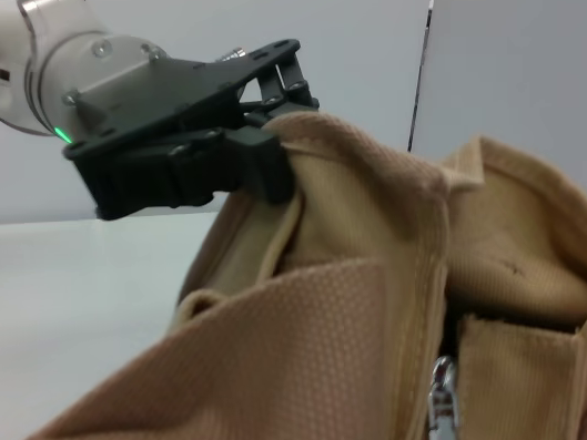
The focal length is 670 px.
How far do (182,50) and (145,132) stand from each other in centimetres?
56.2

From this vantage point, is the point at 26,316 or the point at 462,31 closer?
the point at 26,316

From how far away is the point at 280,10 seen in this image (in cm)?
76.5

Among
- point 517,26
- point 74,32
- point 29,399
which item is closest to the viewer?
point 74,32

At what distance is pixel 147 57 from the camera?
31.4 cm

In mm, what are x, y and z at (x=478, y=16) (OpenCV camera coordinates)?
(204, -225, 756)

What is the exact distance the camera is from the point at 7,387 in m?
0.533

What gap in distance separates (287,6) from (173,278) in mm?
331

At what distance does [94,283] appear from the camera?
68.5 centimetres

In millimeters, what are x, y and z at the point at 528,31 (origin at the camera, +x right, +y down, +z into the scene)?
(235, -189, 687)

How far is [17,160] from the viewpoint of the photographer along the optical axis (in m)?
0.745

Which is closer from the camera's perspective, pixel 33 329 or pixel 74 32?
pixel 74 32

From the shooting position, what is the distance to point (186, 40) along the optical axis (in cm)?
75.2

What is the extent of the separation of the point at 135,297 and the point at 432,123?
17.07 inches

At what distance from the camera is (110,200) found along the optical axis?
22.1 centimetres

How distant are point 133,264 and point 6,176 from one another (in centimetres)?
17.8

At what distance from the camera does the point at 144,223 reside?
0.817 meters
